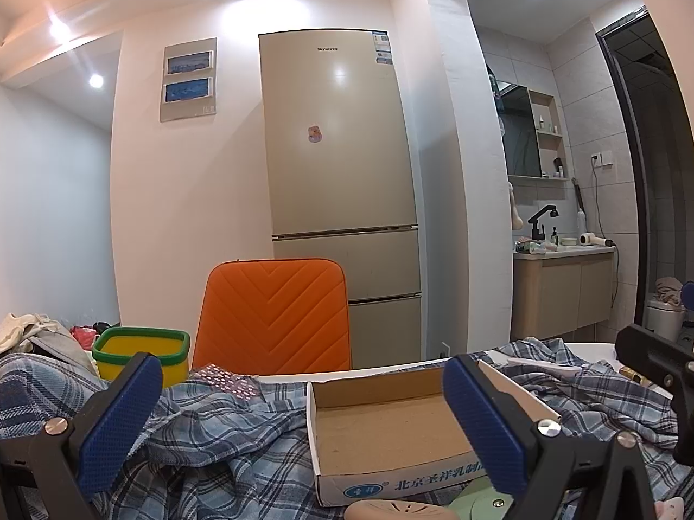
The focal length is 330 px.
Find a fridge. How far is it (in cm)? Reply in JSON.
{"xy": [335, 132], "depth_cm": 112.4}
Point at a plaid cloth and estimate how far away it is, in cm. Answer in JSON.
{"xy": [206, 502], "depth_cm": 23.0}
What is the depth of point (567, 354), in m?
0.390
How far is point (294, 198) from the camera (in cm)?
113.4
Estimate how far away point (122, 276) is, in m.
1.655
